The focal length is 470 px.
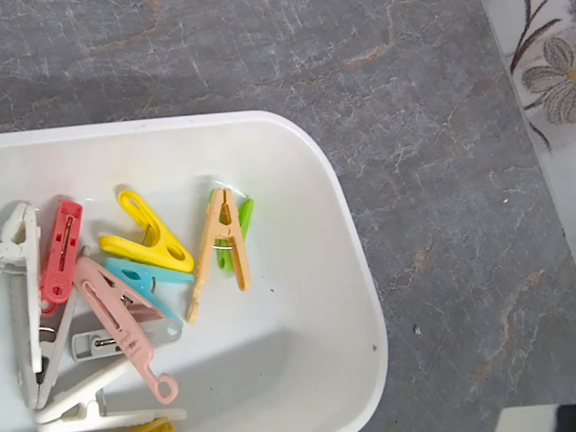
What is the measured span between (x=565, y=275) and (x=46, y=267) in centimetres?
53.8

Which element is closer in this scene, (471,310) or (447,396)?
(447,396)

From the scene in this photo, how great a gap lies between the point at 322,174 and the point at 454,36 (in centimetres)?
37.1

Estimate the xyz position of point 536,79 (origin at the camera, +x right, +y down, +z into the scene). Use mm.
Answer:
(291, -158, 702)

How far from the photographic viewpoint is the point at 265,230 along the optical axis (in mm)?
316

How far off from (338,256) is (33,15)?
0.223 m

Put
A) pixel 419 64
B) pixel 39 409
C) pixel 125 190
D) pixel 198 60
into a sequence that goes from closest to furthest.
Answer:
pixel 39 409, pixel 125 190, pixel 198 60, pixel 419 64

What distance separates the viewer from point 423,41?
0.539 meters

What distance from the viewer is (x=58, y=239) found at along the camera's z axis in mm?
214

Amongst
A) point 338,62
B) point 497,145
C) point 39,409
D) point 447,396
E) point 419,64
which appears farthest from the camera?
point 497,145

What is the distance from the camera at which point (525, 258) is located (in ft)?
1.775

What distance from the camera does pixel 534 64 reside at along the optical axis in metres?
0.700

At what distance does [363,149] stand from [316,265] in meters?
0.160

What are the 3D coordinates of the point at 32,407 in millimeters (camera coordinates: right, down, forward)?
(-116, 84, 194)

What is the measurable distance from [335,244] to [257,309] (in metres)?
0.066

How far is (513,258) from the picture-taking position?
0.527 m

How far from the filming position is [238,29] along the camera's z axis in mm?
369

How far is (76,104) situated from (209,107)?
97 millimetres

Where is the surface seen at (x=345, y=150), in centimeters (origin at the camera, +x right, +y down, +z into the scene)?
(4.1, -4.9, 41.1)

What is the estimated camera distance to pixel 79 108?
0.261 meters

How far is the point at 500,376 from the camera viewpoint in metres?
0.460

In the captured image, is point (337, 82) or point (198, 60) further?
point (337, 82)

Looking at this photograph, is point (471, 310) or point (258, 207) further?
point (471, 310)
